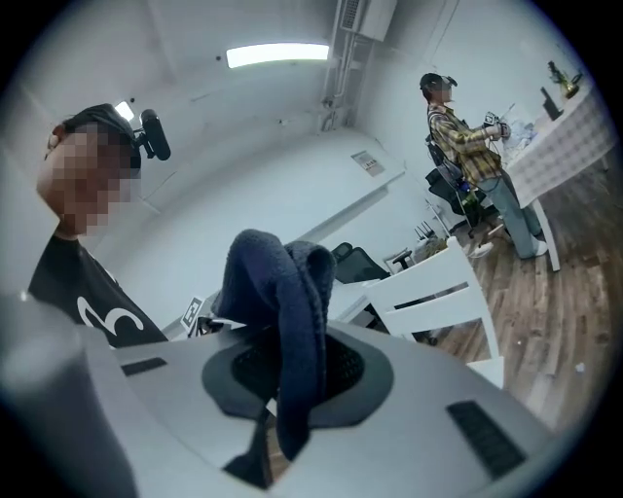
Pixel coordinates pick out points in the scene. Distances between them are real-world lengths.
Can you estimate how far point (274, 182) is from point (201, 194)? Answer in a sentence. A string stretched from point (201, 194) to point (274, 182) would measure 108 cm.
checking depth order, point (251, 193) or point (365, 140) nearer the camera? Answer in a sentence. Between point (251, 193) and point (365, 140), the lens is nearest to point (251, 193).
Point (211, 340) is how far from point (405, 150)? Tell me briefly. As the crow flies, point (405, 150) to point (211, 340) is 323 cm.
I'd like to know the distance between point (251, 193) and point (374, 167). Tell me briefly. The straight-line distance between point (251, 193) and point (374, 167) is 203 cm.
